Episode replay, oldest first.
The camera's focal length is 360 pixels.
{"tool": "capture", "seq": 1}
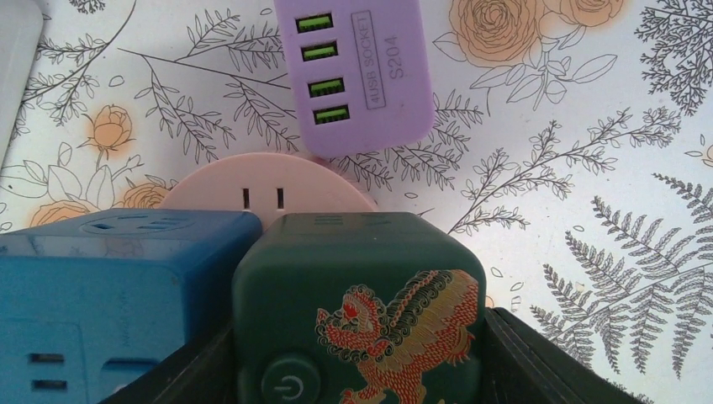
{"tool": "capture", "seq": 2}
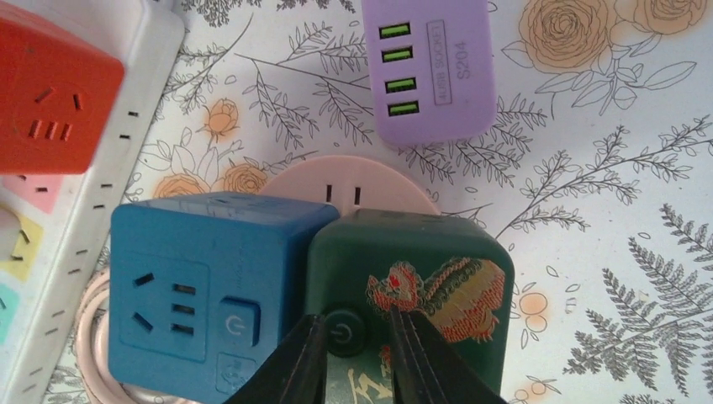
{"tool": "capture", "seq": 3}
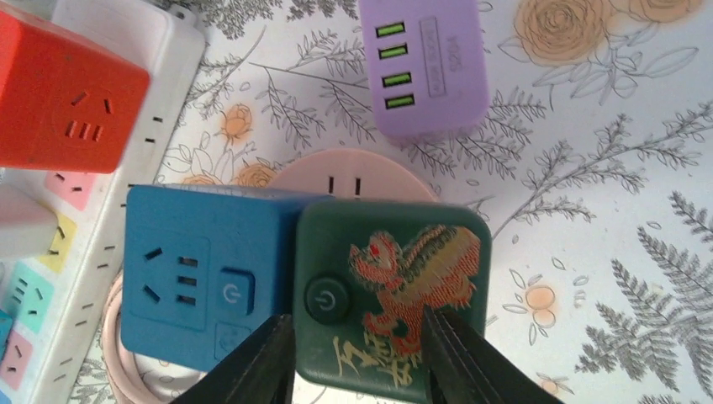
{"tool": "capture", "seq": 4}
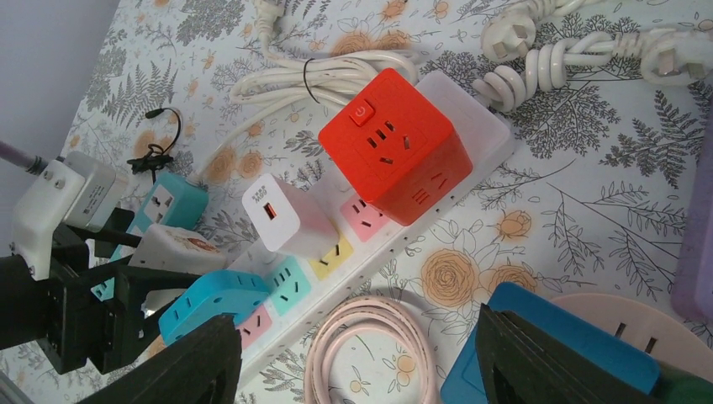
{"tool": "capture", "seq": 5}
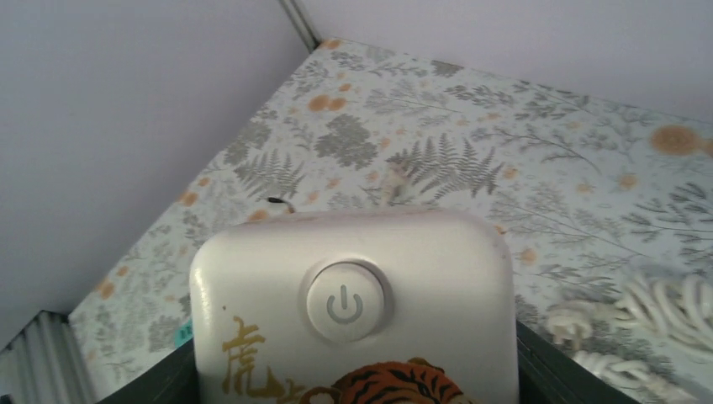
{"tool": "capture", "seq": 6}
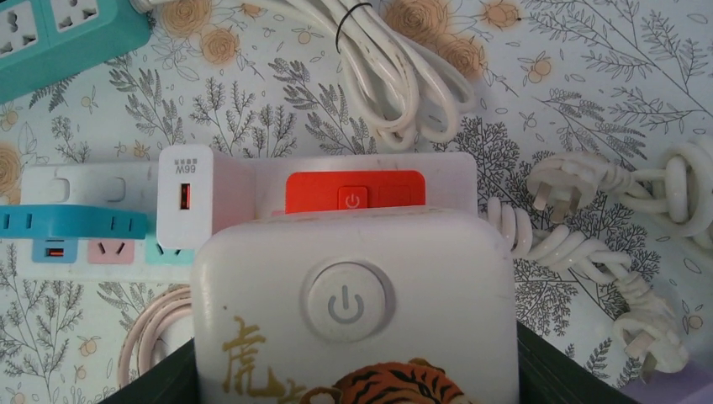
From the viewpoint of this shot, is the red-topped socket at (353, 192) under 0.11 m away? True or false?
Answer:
False
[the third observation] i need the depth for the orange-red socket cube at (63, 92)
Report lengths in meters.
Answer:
The z-distance from the camera to the orange-red socket cube at (63, 92) is 0.151 m.
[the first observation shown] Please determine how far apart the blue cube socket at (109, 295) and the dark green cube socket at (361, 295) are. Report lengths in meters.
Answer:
The straight-line distance between the blue cube socket at (109, 295) and the dark green cube socket at (361, 295) is 0.053 m.
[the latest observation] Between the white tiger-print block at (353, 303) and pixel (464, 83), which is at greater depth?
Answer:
Between the white tiger-print block at (353, 303) and pixel (464, 83), the one lying at greater depth is pixel (464, 83).
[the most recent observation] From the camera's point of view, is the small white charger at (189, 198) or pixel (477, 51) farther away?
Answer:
In terms of distance to the camera, between pixel (477, 51) and the small white charger at (189, 198) the larger belongs to pixel (477, 51).
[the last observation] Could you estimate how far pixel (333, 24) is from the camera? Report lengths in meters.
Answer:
The z-distance from the camera to pixel (333, 24) is 0.222 m.
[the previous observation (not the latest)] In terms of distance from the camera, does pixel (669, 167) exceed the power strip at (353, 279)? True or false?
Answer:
True
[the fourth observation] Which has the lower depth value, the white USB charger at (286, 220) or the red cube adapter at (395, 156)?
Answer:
Looking at the white USB charger at (286, 220) and the red cube adapter at (395, 156), what sits nearer the lens is the red cube adapter.
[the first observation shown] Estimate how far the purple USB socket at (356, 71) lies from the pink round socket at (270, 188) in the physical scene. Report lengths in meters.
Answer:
The Euclidean distance from the pink round socket at (270, 188) to the purple USB socket at (356, 71) measures 0.055 m.
